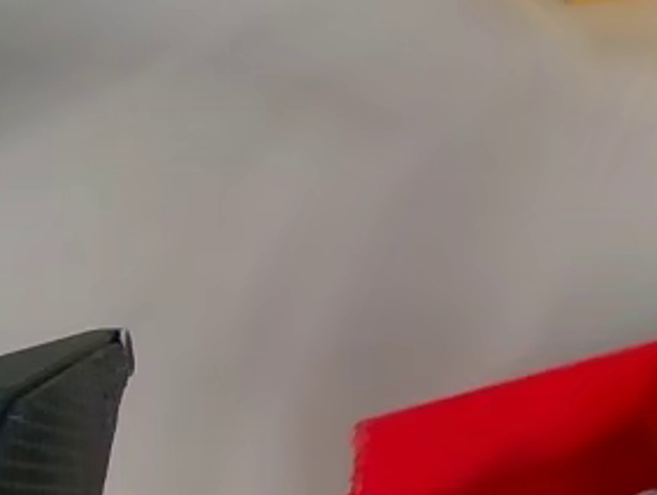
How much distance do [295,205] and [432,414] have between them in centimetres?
11.8

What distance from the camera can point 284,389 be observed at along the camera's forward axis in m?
0.241

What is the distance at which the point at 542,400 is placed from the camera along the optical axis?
200 millimetres

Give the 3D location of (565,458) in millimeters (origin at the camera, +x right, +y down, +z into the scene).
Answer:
(57, 51, 215)

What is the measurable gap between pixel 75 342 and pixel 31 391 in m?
0.019

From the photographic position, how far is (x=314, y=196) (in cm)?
29.8

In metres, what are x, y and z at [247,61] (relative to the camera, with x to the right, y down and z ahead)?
(-0.030, -0.071, 0.360)

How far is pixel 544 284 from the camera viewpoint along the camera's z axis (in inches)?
10.72

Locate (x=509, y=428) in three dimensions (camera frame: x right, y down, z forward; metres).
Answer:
(0.041, 0.041, 0.202)

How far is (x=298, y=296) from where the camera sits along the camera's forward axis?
26.5cm

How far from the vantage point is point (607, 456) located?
0.216m

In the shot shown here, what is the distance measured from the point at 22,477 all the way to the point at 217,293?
19.1 centimetres

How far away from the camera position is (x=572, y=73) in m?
0.368

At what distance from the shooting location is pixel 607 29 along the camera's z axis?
1.302 feet

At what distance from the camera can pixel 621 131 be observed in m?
0.337
